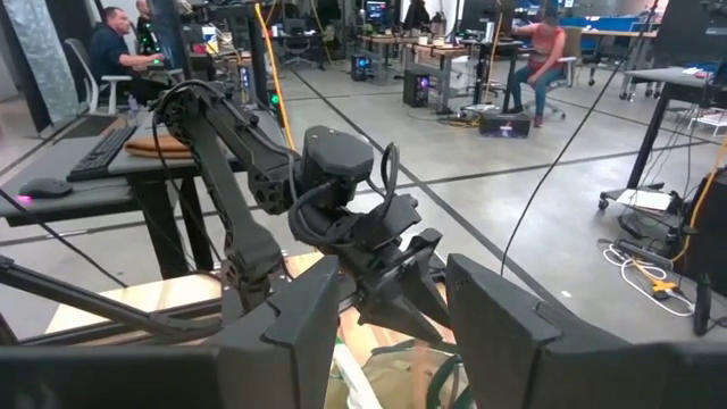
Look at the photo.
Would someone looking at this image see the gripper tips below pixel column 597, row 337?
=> no
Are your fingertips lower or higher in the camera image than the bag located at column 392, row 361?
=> higher
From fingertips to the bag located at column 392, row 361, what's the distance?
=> 364 mm
